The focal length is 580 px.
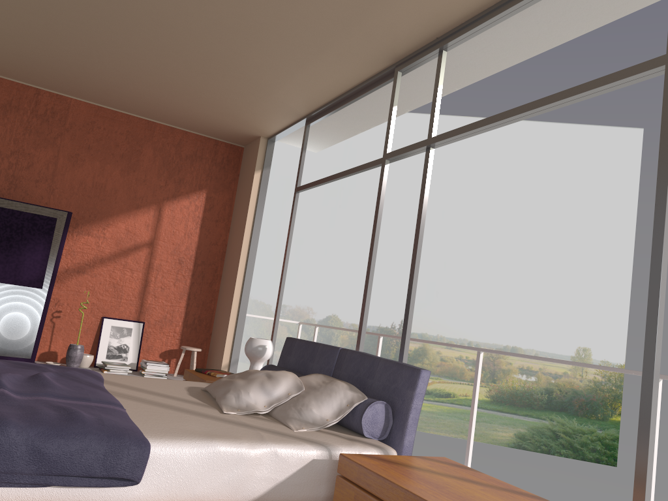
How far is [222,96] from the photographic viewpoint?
225 inches

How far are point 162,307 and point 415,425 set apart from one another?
4.61 meters

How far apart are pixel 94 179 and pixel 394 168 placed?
18437mm

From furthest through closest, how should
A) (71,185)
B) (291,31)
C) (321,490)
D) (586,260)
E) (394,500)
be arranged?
(586,260) → (71,185) → (291,31) → (321,490) → (394,500)

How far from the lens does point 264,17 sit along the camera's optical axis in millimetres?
4106

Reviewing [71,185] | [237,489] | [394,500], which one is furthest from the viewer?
[71,185]

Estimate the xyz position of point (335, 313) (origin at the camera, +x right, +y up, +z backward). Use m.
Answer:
(0.07, -2.55, -23.47)

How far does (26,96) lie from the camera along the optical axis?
6182 millimetres

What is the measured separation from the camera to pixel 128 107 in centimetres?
648

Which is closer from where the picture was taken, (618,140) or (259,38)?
(259,38)

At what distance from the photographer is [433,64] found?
4.43m

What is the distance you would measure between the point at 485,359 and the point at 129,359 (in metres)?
17.8

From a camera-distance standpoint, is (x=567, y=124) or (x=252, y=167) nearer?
(x=252, y=167)

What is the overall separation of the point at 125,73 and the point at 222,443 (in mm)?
4332

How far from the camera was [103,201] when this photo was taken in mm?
6494

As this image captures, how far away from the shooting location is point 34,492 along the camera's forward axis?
77.2 inches

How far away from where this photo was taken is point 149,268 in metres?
6.70

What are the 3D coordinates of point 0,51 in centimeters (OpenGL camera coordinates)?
(-313, 187, -543)

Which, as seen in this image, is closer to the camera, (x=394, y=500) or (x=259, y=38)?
(x=394, y=500)

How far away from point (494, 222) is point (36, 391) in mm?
21721

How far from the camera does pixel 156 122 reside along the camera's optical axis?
6810 millimetres

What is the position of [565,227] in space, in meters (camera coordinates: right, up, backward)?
(8.91, 0.87, -22.29)

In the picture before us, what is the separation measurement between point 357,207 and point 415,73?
19377mm
